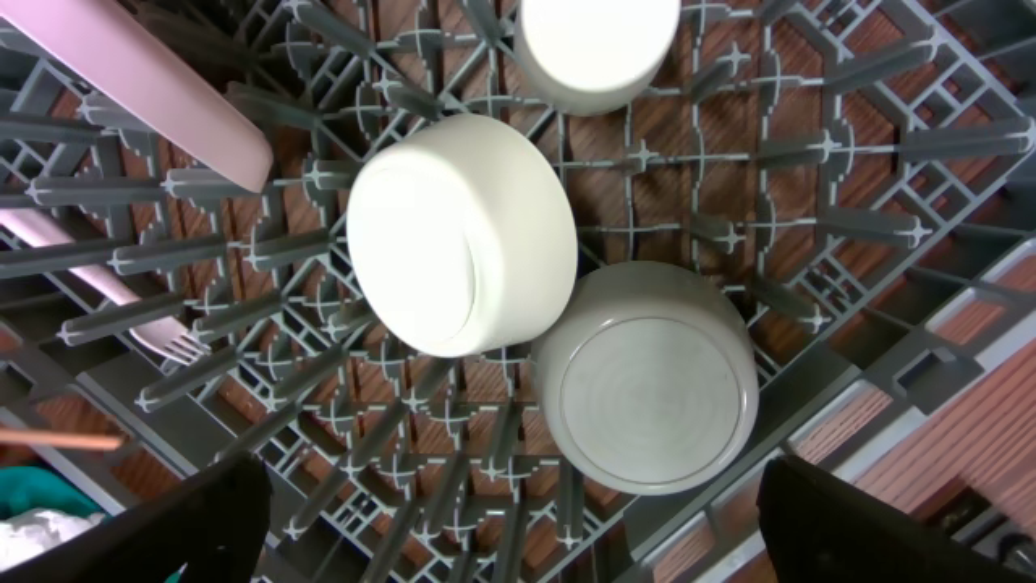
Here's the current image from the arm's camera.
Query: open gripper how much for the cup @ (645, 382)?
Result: Roughly 10.1 cm
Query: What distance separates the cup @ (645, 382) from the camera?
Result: Roughly 24.1 cm
